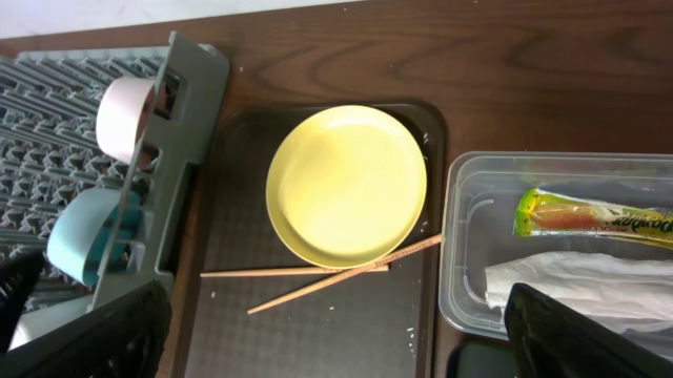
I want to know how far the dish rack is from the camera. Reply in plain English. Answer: The estimated depth of the dish rack from the camera is 61.0 centimeters.
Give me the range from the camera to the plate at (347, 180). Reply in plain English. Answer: The range from the camera to the plate at (347, 180) is 39.5 centimeters.
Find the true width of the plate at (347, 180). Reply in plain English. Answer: The width of the plate at (347, 180) is 18.4 centimeters.
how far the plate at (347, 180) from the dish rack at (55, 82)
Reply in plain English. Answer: The distance separating the plate at (347, 180) and the dish rack at (55, 82) is roughly 59.1 centimeters.
